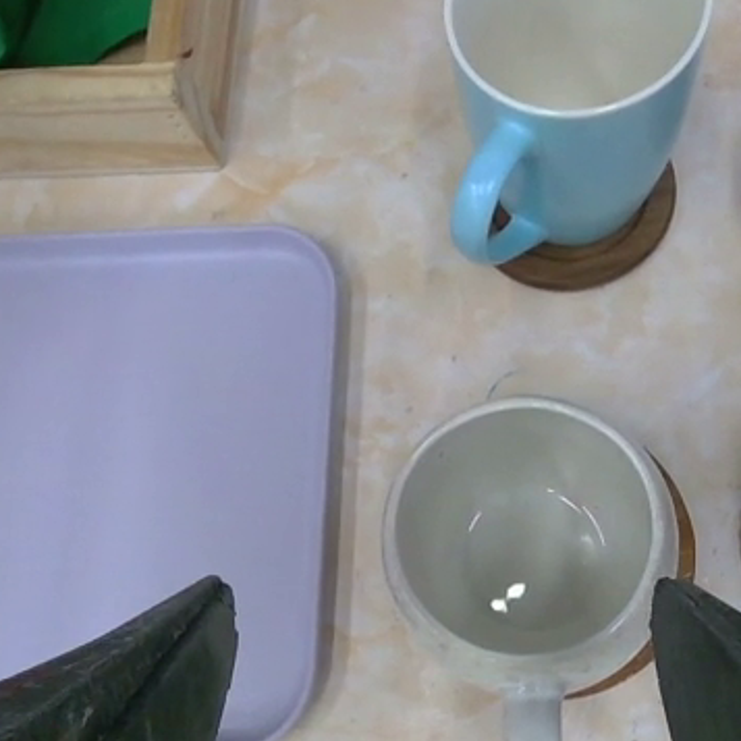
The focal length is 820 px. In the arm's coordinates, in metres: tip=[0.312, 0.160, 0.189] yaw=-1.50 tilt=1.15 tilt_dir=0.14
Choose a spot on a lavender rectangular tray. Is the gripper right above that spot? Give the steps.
Lavender rectangular tray: at (59, 428)
Going straight down, the gripper lands at: (493, 641)
Gap right in the image ≈ -0.197 m
Gap up in the image ≈ 0.097 m
Image right, in the arm's axes = (cos(yaw), sin(yaw)) = (cos(-1.50), sin(-1.50)) = (0.071, -0.997)
Image up, in the arm's axes = (-sin(yaw), cos(yaw)) = (0.997, 0.071)
Move = gap right × image right + gap up × image up = -0.197 × (0.071, -0.997) + 0.097 × (0.997, 0.071) = (0.083, 0.203) m
New position = tip + move = (0.312, 0.160) + (0.083, 0.203) = (0.395, 0.363) m
Distance to move = √(0.083² + 0.203²) = 0.219 m
Lined up (within 0.02 m)? 0.219 ≥ 0.02, so no
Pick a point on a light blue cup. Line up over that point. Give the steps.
Light blue cup: at (575, 69)
Going straight down, the gripper lands at: (493, 641)
Gap right in the image ≈ 0.031 m
Gap up in the image ≈ 0.205 m
Image right, in the arm's axes = (cos(yaw), sin(yaw)) = (cos(-1.50), sin(-1.50)) = (0.071, -0.997)
Image up, in the arm's axes = (-sin(yaw), cos(yaw)) = (0.997, 0.071)
Move = gap right × image right + gap up × image up = 0.031 × (0.071, -0.997) + 0.205 × (0.997, 0.071) = (0.207, -0.016) m
New position = tip + move = (0.312, 0.160) + (0.207, -0.016) = (0.519, 0.144) m
Distance to move = √(0.207² + (-0.016)²) = 0.208 m
Lined up already (within 0.02 m)? 0.208 ≥ 0.02, so no
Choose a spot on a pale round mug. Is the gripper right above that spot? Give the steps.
Pale round mug: at (530, 519)
Going straight down, the gripper lands at: (493, 641)
Gap right in the image ≈ 0.009 m
Gap up in the image ≈ 0.048 m
Image right, in the arm's axes = (cos(yaw), sin(yaw)) = (cos(-1.50), sin(-1.50)) = (0.071, -0.997)
Image up, in the arm's axes = (-sin(yaw), cos(yaw)) = (0.997, 0.071)
Move = gap right × image right + gap up × image up = 0.009 × (0.071, -0.997) + 0.048 × (0.997, 0.071) = (0.048, -0.006) m
New position = tip + move = (0.312, 0.160) + (0.048, -0.006) = (0.360, 0.154) m
Distance to move = √(0.048² + (-0.006)²) = 0.048 m
Lined up (within 0.02 m)? 0.048 ≥ 0.02, so no
